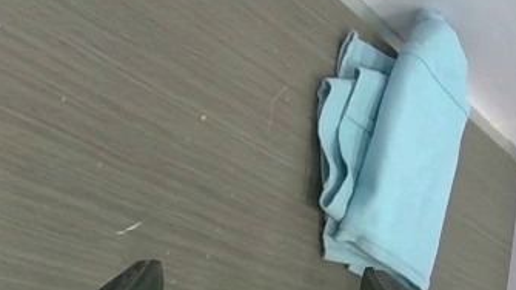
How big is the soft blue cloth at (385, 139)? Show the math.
True size ≈ 26.6 cm
Edge pixels: (355, 272), (407, 44)
Size in pixels = √((407 − 355)² + (272 − 44)²) = 234 px
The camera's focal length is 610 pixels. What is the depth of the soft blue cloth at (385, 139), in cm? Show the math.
Distance = focal length × true size / size in pixels = 610 × 26.6 / 234 = 69.3 cm
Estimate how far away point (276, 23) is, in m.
0.611
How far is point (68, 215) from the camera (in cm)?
45.0
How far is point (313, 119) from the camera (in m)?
0.646
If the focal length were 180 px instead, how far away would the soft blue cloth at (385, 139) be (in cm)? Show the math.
Distance = focal length × true size / size in pixels = 180 × 26.6 / 234 = 20.5 cm
